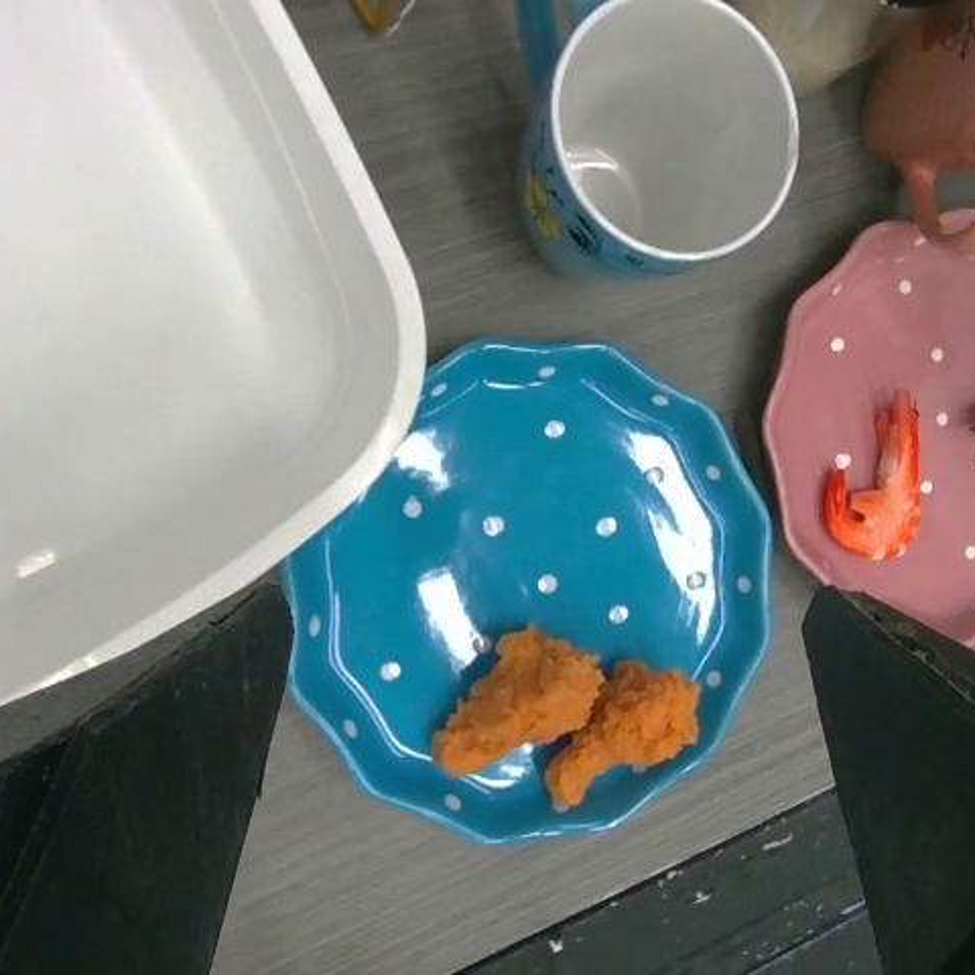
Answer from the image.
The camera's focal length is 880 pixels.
Would the white rectangular plastic tub at (74, 315) have to move rightward in the picture to reach its centre?
yes
Is the claim 'the blue mug is not on the left side of the photo' correct?
yes
